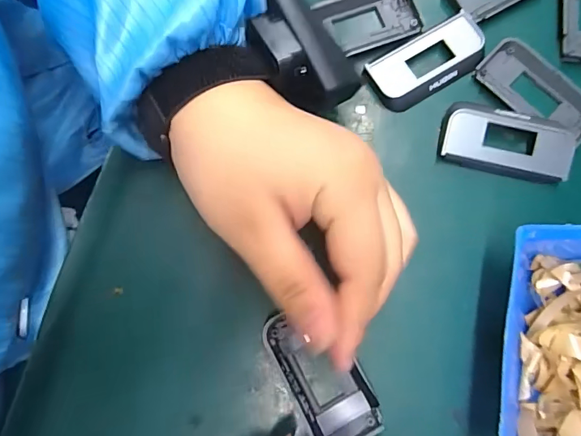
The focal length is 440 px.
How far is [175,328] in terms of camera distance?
252 mm

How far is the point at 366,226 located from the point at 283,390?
12.1 centimetres

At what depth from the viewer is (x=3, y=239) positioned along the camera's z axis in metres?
0.206

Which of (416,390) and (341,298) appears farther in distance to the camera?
(416,390)

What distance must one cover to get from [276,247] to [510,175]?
0.530 ft

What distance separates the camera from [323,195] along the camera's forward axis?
172 mm

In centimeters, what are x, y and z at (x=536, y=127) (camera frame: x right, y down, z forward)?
(14.3, -5.2, 24.4)

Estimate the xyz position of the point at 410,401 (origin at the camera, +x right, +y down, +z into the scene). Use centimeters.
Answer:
(6.6, 10.0, 24.3)

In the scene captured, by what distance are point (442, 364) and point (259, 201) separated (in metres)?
0.148

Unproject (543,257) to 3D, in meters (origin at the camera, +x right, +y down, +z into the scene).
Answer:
(0.142, 0.022, 0.238)

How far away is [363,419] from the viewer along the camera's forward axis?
0.771 ft

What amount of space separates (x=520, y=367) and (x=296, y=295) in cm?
13.3

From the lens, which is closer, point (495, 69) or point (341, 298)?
point (341, 298)

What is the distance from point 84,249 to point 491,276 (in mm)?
229

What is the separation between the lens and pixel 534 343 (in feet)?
0.726

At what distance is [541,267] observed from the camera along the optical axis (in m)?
0.239

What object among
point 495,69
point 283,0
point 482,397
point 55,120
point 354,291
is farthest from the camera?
point 55,120

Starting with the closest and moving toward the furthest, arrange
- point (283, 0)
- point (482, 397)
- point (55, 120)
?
point (283, 0) < point (482, 397) < point (55, 120)

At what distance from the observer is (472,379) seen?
0.783 ft

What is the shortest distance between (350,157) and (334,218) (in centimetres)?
2.5

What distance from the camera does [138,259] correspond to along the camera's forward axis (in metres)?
0.251

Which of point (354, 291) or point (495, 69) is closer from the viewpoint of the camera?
point (354, 291)

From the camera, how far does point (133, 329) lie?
250mm
